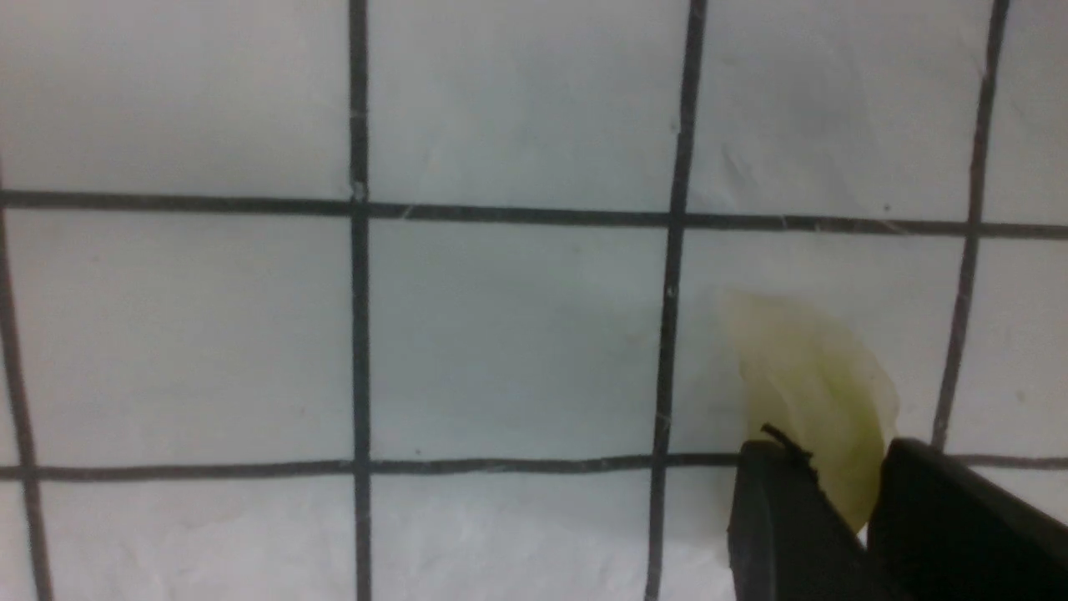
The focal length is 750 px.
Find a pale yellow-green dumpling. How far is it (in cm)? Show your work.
Location: (821, 393)
Opposite edges: (778, 428), (857, 339)
Apparent size = sqrt((857 - 778)^2 + (428 - 339)^2) = 119 px
True size: about 1.9 cm
Depth = focal length * true size / apparent size = 750 * 1.9 / 119 = 12.0 cm
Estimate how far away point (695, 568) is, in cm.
12.8
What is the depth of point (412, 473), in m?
0.118
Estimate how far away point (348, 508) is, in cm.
11.7
